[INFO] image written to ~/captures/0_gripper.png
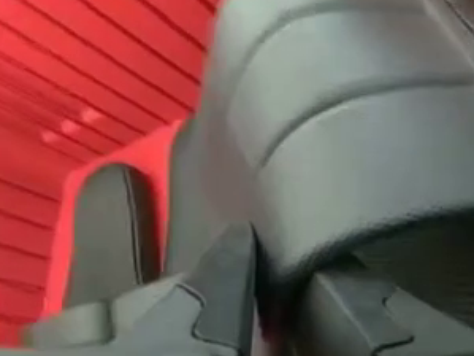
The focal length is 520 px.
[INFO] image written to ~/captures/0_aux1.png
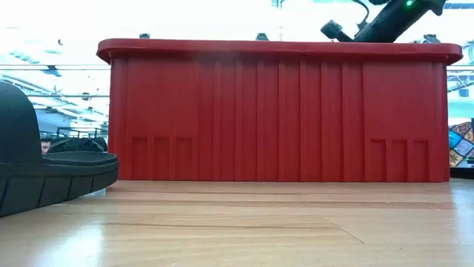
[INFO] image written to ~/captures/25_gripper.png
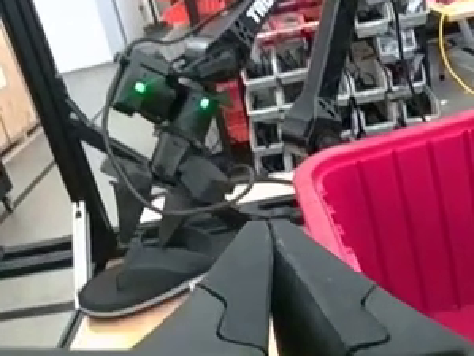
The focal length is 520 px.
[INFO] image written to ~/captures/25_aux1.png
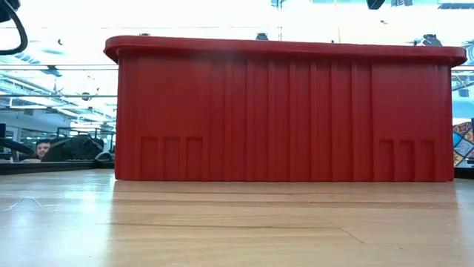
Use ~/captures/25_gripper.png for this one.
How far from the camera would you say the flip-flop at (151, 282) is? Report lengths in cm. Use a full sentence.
The flip-flop at (151, 282) lies at roughly 64.9 cm from the camera.
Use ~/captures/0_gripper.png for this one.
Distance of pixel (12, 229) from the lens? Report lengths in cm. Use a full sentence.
The camera sees pixel (12, 229) at a depth of 48.1 cm.
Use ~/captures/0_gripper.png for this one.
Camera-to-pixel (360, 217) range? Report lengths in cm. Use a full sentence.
Judging by eye, pixel (360, 217) is 8.4 cm from the camera.
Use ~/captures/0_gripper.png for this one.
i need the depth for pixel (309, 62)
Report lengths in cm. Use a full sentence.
Pixel (309, 62) is at a depth of 11.1 cm.
